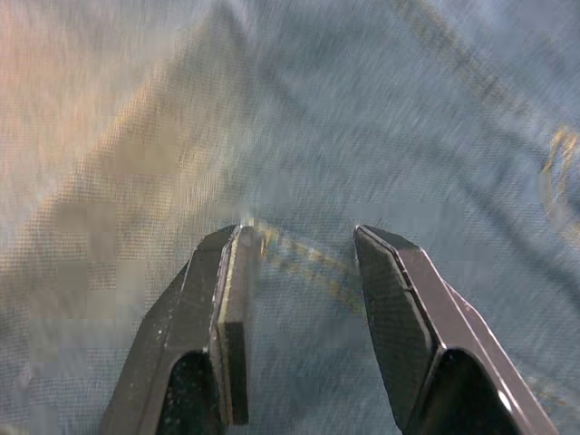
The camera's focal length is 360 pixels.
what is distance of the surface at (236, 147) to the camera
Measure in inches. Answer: 4.4 in
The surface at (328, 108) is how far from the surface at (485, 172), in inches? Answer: 2.2 in
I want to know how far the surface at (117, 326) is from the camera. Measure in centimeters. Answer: 8.9 cm
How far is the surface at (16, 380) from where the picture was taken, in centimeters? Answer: 8.6 cm
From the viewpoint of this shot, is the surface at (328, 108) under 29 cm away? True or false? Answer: true
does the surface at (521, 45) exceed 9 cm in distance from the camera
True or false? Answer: true
